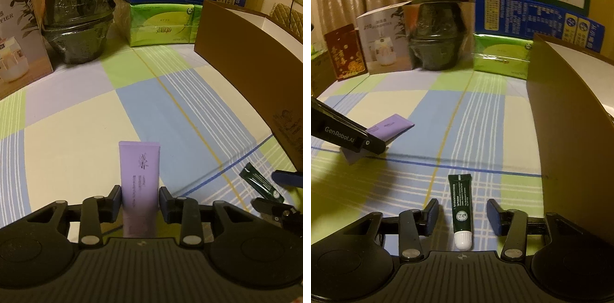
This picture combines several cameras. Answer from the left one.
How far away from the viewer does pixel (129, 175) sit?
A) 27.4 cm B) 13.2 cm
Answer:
B
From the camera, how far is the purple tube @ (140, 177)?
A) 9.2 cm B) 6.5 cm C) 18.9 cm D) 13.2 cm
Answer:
D
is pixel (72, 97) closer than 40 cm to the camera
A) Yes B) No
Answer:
A
